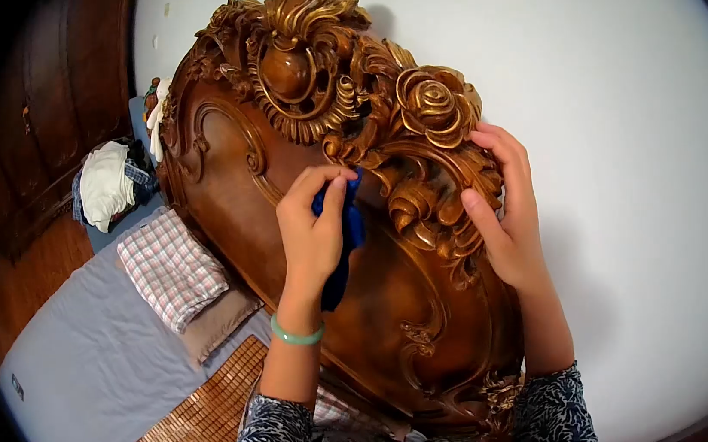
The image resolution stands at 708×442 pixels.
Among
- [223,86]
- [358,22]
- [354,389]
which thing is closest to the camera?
[358,22]

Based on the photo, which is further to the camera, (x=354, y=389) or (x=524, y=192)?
(x=354, y=389)

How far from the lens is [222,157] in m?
0.633

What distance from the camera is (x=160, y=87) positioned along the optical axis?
2.363 feet

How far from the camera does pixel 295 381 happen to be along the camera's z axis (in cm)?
28.7

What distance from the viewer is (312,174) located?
0.822ft

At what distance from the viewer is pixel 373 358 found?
0.694m

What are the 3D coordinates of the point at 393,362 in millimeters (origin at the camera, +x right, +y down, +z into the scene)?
(103, 386, 639)

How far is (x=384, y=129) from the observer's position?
0.258 meters

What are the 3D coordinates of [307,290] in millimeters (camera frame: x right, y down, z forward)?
(-47, 68, 251)

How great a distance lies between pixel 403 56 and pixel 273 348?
0.368m

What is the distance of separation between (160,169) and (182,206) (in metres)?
0.237

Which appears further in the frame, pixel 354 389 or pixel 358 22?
pixel 354 389

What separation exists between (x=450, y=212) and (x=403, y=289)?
9.02 inches

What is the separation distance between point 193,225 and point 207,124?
2.587 ft

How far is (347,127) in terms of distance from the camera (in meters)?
0.322

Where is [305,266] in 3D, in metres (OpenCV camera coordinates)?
(-0.046, 0.042, 0.242)

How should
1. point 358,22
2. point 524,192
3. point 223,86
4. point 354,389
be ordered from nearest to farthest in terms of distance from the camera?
point 524,192 → point 358,22 → point 223,86 → point 354,389

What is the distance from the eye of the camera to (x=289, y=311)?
0.871 feet

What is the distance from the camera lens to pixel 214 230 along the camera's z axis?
1.008 meters

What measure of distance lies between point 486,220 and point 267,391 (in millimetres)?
349

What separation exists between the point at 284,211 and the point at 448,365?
0.463 meters
